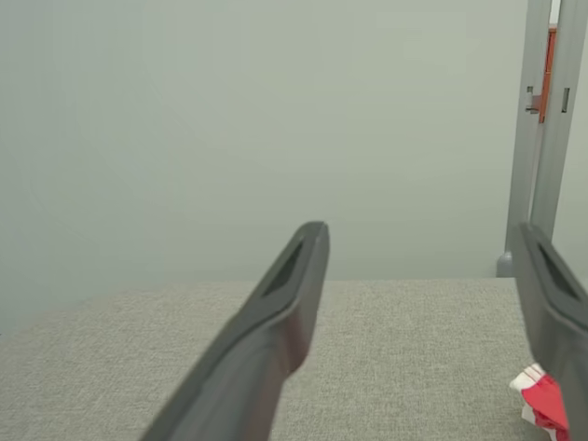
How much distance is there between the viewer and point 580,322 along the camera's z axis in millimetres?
73

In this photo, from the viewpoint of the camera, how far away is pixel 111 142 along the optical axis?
734 millimetres

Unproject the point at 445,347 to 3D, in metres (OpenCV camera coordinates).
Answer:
(0.107, 0.091, 0.313)

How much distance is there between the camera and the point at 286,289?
3.38 inches

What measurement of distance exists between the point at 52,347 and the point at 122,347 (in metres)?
0.06

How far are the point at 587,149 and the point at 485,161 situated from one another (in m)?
0.15

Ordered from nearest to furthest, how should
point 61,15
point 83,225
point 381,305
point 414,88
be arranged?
point 381,305 → point 414,88 → point 61,15 → point 83,225

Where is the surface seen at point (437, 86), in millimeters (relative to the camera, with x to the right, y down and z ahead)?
(193, -184, 594)

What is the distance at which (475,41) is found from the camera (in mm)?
560

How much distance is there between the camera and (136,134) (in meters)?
0.72

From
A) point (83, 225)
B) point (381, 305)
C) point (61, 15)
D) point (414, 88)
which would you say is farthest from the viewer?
point (83, 225)

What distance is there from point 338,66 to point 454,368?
44.9 centimetres

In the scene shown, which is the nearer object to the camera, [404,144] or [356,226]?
[404,144]

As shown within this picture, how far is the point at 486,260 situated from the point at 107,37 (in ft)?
2.06

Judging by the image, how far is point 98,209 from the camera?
0.79 m

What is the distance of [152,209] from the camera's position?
0.77m

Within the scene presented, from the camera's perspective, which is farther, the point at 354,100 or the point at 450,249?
the point at 450,249

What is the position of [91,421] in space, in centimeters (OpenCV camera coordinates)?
(-12.0, 12.3, 31.1)

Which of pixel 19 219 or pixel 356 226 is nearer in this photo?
pixel 356 226

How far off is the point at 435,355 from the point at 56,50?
2.132 feet

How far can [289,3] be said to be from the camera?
0.60 m

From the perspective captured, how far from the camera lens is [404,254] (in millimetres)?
711

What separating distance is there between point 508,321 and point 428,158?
13.90 inches
